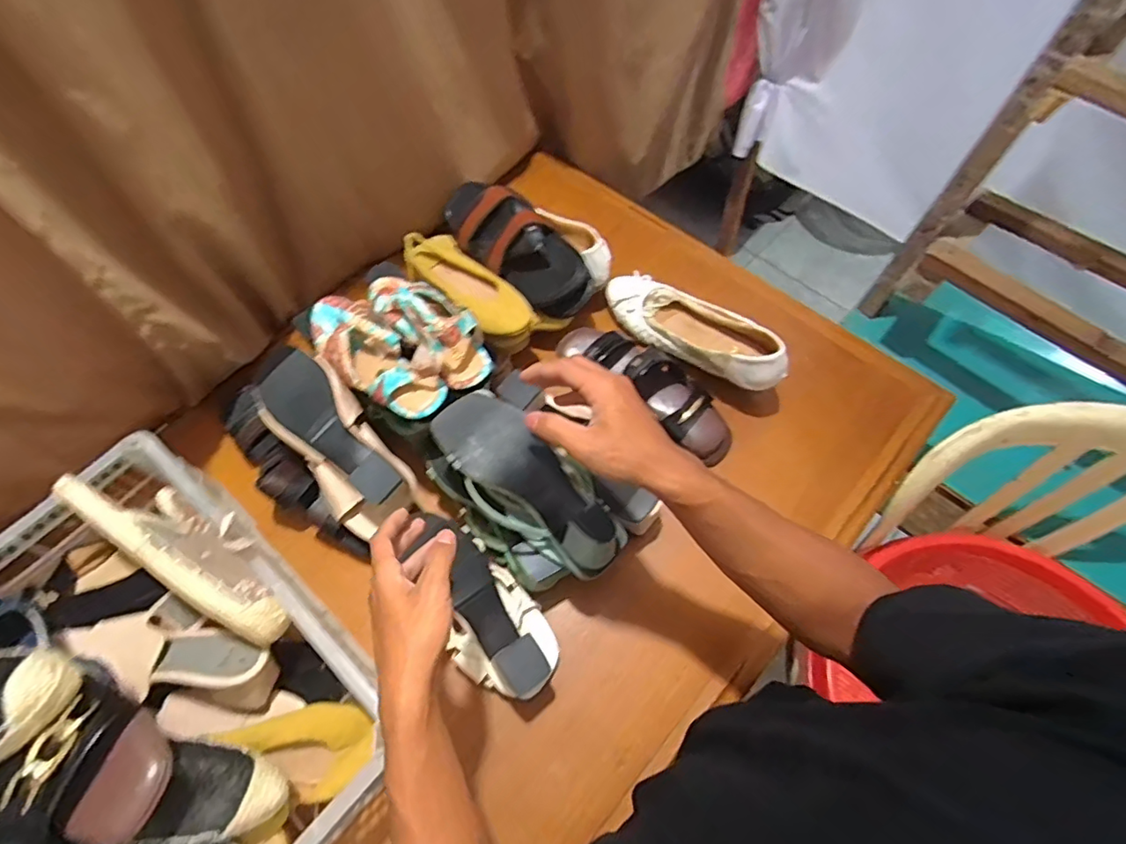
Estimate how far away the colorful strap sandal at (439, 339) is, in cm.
64.2
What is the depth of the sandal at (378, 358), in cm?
62.4
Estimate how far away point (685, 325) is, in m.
0.710
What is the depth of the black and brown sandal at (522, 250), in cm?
75.7
